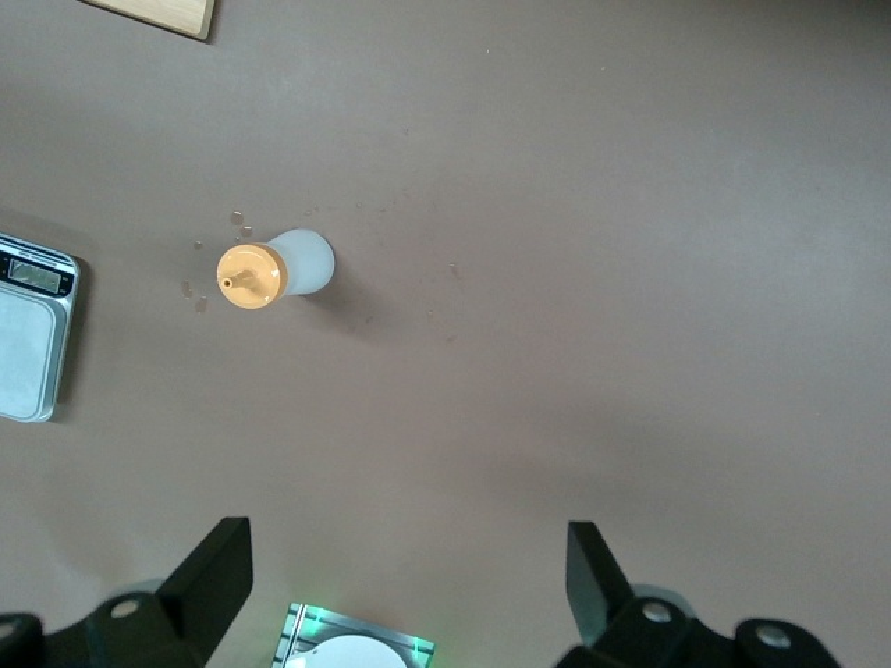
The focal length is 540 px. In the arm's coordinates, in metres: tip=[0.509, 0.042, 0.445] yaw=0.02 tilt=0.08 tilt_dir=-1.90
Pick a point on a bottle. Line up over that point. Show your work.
Bottle: at (295, 263)
Where the gripper would land: (446, 313)
Offset right in the image ≈ -0.133 m
Offset up in the image ≈ 0.064 m
Image right, in the arm's axes = (cos(yaw), sin(yaw)) = (cos(0.02), sin(0.02)) = (1.000, 0.020)
Image up, in the arm's axes = (-sin(yaw), cos(yaw)) = (-0.020, 1.000)
Move = offset right · image right + offset up · image up = -0.133 · (1.000, 0.020) + 0.064 · (-0.020, 1.000) = (-0.134, 0.061) m
Goal = tip + move = (0.509, 0.042) + (-0.134, 0.061) = (0.375, 0.103) m
Length of the move = √((-0.134)² + 0.061²) = 0.147 m
Lined up before the move (within 0.02 m)? 0.147 ≥ 0.02, so no
